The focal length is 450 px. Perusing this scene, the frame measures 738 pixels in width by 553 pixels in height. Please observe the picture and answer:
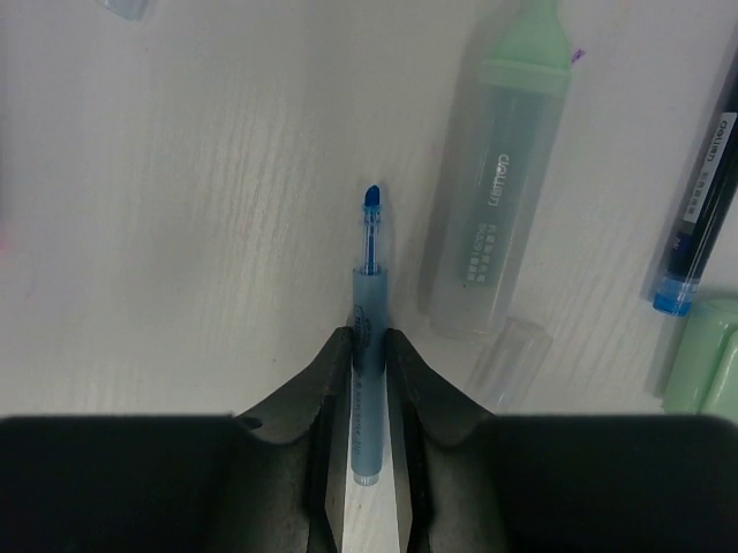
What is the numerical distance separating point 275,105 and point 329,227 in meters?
0.039

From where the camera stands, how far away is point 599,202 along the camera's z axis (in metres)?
0.133

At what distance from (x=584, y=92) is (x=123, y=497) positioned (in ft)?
0.449

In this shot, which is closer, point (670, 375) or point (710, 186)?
point (710, 186)

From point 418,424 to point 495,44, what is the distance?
0.323ft

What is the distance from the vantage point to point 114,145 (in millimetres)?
137

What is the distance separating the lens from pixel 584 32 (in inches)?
4.68

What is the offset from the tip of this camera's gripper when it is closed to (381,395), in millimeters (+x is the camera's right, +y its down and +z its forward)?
(4, 19, 3)

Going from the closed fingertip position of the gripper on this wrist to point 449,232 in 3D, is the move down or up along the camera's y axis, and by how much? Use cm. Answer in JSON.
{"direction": "up", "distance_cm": 3.4}

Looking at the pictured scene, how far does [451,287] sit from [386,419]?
0.055 m

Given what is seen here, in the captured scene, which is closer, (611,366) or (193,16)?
(193,16)

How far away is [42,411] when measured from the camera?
17.2 centimetres

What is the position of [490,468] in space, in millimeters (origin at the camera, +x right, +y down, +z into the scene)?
(9, 14, 33)

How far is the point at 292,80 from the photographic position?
0.418ft

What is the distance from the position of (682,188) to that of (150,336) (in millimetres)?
177

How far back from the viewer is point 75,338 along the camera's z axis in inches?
6.31

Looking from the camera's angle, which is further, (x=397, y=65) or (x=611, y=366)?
(x=611, y=366)

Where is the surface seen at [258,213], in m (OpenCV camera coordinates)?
(-0.036, -0.021, 0.141)

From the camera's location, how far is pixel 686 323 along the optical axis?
14.1 cm

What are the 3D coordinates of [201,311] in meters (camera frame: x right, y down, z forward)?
(-0.059, 0.010, 0.153)

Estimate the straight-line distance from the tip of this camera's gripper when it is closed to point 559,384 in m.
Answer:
0.067

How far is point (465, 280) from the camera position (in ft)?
0.431

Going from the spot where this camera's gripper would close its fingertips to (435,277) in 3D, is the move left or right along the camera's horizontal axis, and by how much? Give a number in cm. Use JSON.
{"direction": "right", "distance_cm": 2.1}

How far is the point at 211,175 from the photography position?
0.138 m

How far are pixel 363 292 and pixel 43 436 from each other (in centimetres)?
11.0
